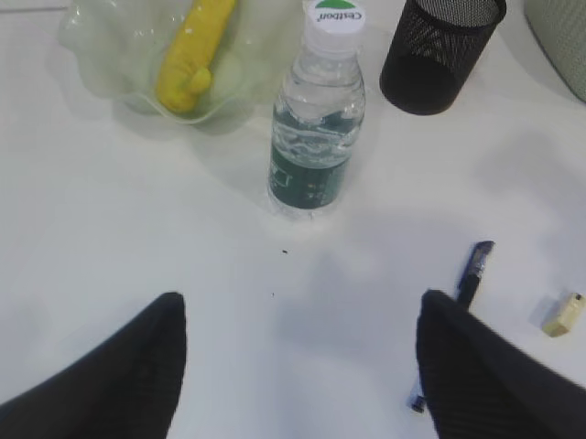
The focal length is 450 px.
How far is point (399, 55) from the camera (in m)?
0.412
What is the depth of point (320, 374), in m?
0.313
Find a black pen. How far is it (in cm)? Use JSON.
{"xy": [471, 278], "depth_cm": 35.3}
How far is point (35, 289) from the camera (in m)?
0.324
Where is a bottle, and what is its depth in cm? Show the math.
Pixel: (318, 112)
Edge pixels: (278, 96), (362, 120)
Apparent span = sqrt((362 - 278)**2 + (120 - 96)**2) = 87 px
Actual span ~ 5.5 cm
Depth = focal length * actual span / apparent span = 450 * 5.5 / 87 = 28.4 cm
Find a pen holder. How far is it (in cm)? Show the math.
Pixel: (442, 36)
Edge pixels: (399, 22), (473, 67)
Apparent span = sqrt((473 - 399)**2 + (67 - 22)**2) = 87 px
Actual span ~ 7.7 cm
Depth = focal length * actual span / apparent span = 450 * 7.7 / 87 = 39.8 cm
